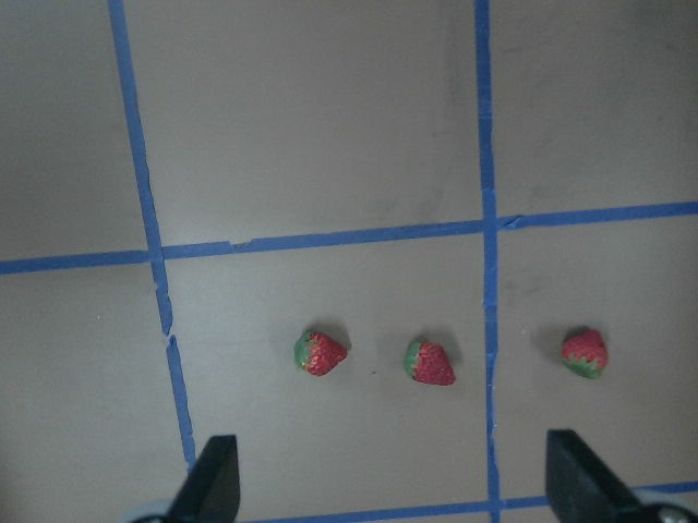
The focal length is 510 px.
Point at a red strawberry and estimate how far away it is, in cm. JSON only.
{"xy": [585, 354], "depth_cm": 36.5}
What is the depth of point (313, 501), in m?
0.41
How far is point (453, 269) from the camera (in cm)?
37.5
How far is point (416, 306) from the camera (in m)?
0.38
